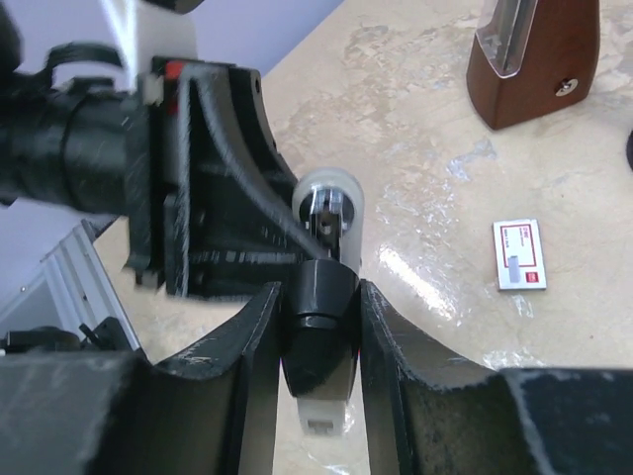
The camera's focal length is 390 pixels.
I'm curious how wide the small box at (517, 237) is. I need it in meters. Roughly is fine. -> 0.04 m
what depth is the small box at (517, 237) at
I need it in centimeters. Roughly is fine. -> 36 cm
